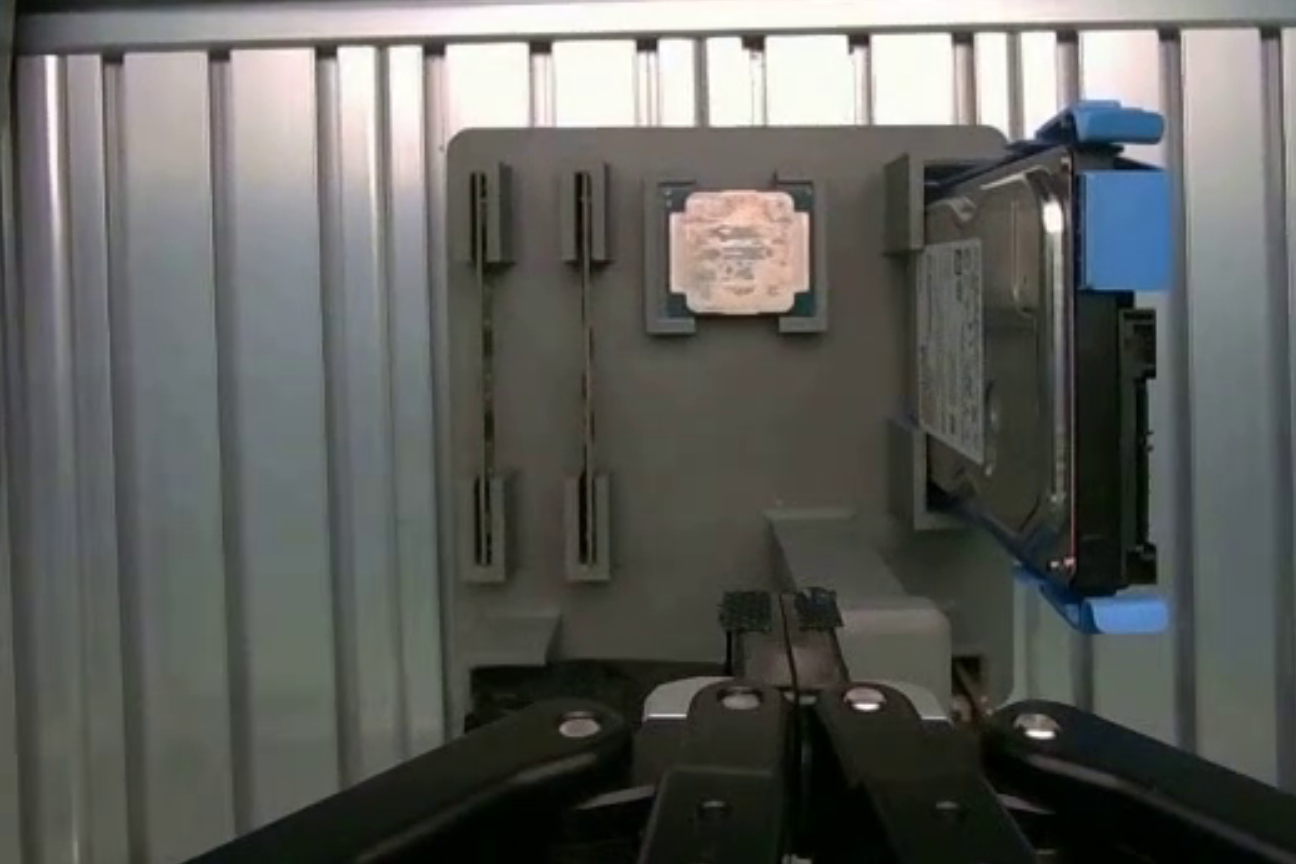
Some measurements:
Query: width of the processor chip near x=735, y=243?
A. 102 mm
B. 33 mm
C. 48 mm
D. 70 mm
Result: C
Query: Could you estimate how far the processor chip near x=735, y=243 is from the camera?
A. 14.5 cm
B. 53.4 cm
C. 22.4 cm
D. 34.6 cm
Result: D
